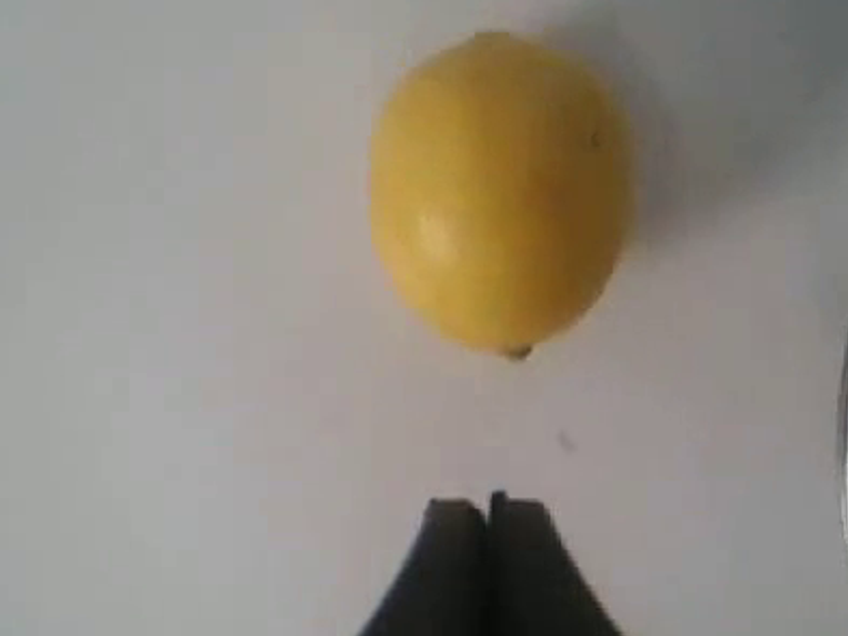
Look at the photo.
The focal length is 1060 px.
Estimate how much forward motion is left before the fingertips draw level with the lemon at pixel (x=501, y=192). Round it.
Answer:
10 cm
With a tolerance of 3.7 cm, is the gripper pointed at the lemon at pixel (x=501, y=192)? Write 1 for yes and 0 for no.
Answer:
1
